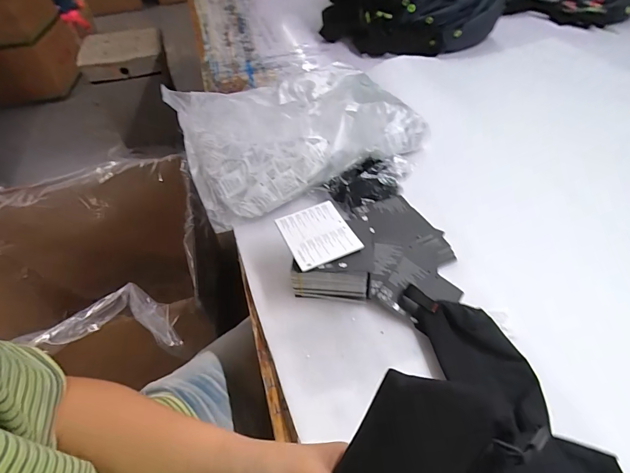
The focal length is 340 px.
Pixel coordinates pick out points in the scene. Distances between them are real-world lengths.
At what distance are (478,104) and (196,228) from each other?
3.539 feet

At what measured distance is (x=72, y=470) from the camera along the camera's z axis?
0.251m

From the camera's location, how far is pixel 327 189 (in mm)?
595

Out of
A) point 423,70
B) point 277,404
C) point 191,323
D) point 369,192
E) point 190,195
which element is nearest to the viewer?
point 277,404

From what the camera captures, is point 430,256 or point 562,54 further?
point 562,54

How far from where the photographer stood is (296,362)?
0.425 metres

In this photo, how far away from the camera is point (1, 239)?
3.124 ft

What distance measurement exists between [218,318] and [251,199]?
1.262ft

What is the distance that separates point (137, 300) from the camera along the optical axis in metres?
0.677

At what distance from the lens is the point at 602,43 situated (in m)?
1.140

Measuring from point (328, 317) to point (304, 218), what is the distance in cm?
14.4

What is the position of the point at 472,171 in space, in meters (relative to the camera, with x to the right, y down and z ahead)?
(0.684, -0.282, 1.458)

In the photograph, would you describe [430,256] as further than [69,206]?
No

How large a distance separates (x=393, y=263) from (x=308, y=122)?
320 mm

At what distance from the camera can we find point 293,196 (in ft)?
1.934

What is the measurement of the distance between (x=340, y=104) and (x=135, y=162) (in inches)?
24.75

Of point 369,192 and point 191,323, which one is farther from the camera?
point 191,323

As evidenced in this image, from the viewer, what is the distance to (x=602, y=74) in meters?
1.149

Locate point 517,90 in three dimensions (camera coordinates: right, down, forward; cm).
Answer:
(72.1, -51.9, 119.7)

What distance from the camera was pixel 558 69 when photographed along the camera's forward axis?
115.5 centimetres

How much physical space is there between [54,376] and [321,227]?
13.12 inches

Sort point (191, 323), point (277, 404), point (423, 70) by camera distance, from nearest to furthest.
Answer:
point (277, 404) < point (191, 323) < point (423, 70)

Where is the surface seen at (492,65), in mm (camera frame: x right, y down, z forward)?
(597, -576, 1132)
